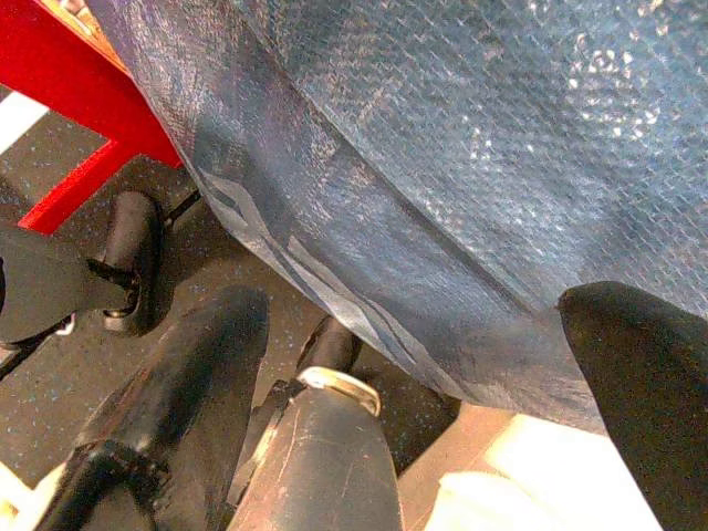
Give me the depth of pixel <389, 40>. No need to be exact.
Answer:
0.10 m.
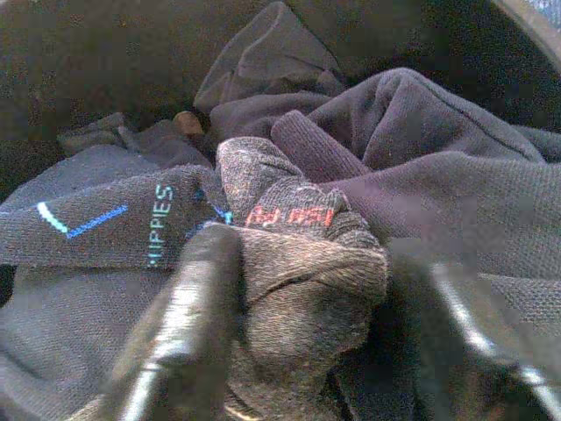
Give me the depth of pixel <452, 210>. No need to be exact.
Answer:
0.11 m.
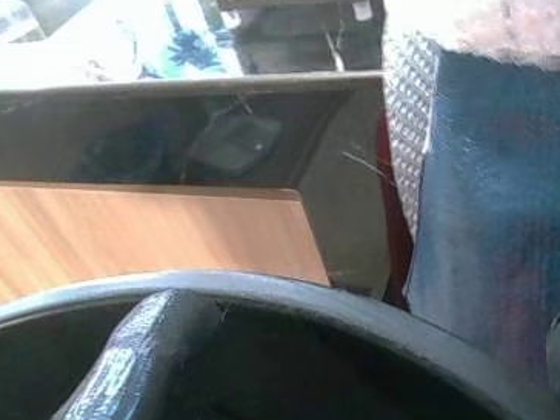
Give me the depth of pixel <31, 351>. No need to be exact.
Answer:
0.17 m.
